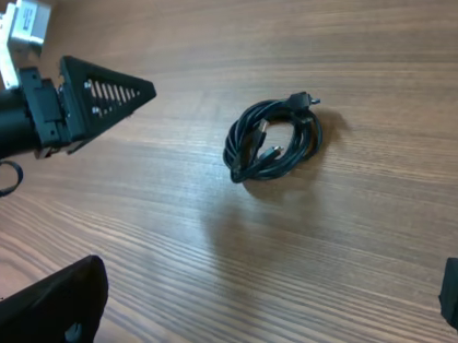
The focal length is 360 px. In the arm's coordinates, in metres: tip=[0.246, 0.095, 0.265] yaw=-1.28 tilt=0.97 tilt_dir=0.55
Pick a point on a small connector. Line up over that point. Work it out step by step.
Small connector: pixel (301, 101)
Going straight down, the gripper lands at: (388, 319)
Error right in the image: about -0.062 m
Error up in the image: about 0.224 m
Image right, in the arm's axes = (cos(yaw), sin(yaw)) = (cos(-1.28), sin(-1.28)) = (0.287, -0.958)
Image up, in the arm's axes = (-sin(yaw), cos(yaw)) = (0.958, 0.287)
Move = error right * image right + error up * image up = -0.062 * (0.287, -0.958) + 0.224 * (0.958, 0.287) = (0.197, 0.124) m
Target = tip + move = (0.246, 0.095) + (0.197, 0.124) = (0.443, 0.219) m
Distance to move = sqrt(0.197^2 + 0.124^2) = 0.233 m
Lined up already (within 0.02 m)? 0.233 >= 0.02, so no
